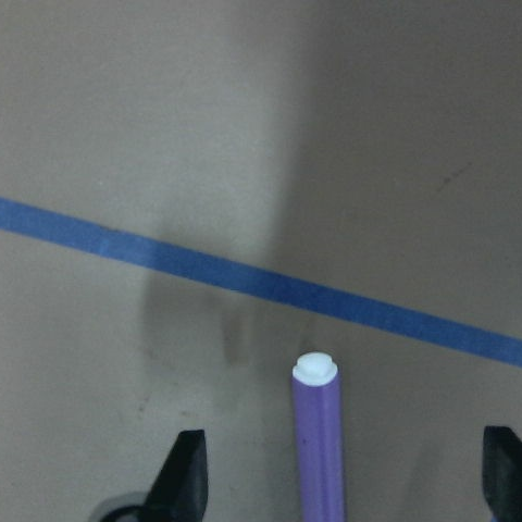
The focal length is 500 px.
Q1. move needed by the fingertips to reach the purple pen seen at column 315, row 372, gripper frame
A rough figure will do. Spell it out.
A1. Eight millimetres to the left, twenty millimetres up, eleven millimetres forward

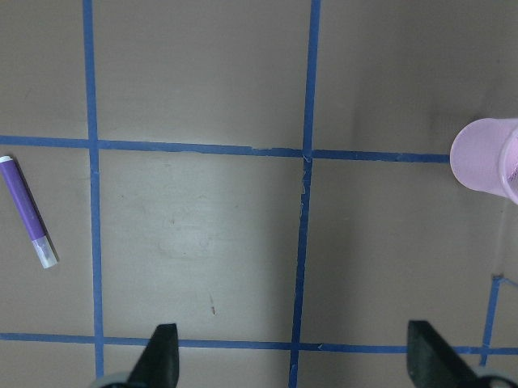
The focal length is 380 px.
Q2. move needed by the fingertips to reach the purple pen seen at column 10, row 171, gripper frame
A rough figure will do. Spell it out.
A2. Two hundred ninety-two millimetres to the left, fifty-five millimetres up, two hundred fifty-nine millimetres forward

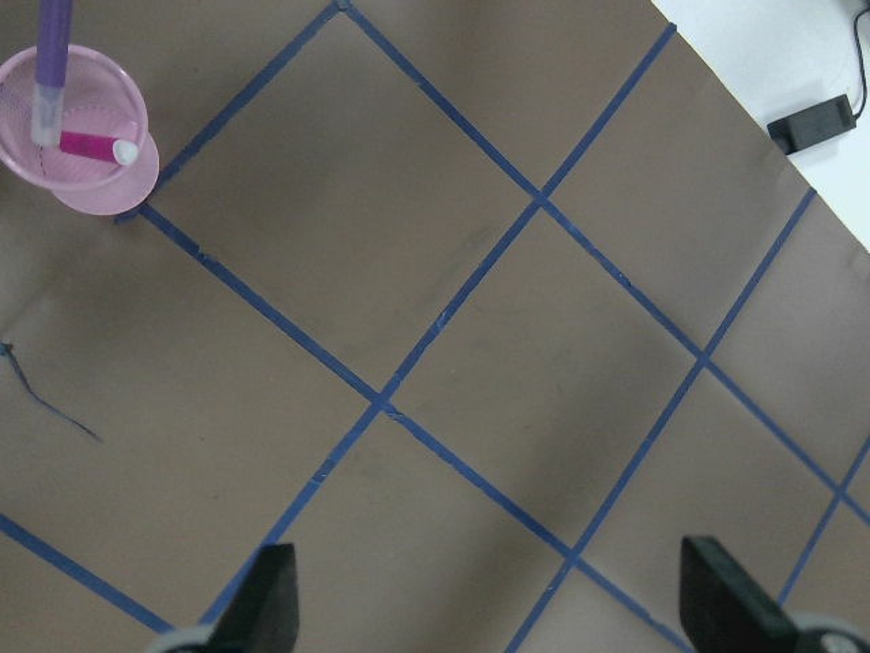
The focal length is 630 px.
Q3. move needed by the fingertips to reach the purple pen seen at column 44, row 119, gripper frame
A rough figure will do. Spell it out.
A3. Two hundred forty-four millimetres to the left, one hundred fifty-six millimetres up, two hundred twenty-seven millimetres forward

